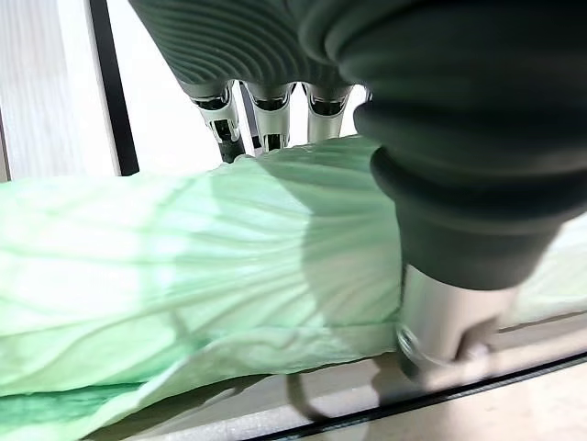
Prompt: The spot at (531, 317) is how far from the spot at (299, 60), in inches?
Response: 4.1 in

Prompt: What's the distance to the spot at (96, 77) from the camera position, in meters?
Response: 0.176 m

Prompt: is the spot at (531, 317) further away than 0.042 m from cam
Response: Yes

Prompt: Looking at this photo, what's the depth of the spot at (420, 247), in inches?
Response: 2.8 in

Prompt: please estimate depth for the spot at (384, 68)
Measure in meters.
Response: 0.051 m

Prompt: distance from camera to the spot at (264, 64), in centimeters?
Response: 7.5 cm

